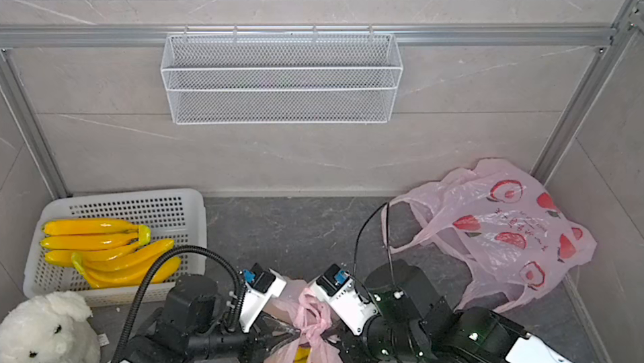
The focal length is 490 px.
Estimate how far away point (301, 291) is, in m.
0.687
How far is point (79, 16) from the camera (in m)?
0.916
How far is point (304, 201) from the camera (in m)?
1.234
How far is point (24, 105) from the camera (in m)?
1.047
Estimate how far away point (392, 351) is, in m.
0.614
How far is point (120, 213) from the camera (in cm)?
111.6
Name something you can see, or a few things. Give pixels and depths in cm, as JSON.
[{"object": "white plush toy", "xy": [46, 343], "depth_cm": 77.7}, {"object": "white wire mesh shelf", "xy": [218, 89], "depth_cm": 101.2}]
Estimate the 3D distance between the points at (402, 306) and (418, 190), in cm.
65.8
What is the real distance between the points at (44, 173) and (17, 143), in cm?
11.0
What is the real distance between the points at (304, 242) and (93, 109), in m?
0.560
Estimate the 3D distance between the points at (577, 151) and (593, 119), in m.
0.075
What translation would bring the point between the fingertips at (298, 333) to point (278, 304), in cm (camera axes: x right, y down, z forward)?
-3.1, -3.9, 4.1
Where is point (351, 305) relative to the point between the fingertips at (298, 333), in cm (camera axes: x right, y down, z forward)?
6.4, -5.8, -11.3
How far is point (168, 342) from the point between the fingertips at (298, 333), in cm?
21.5
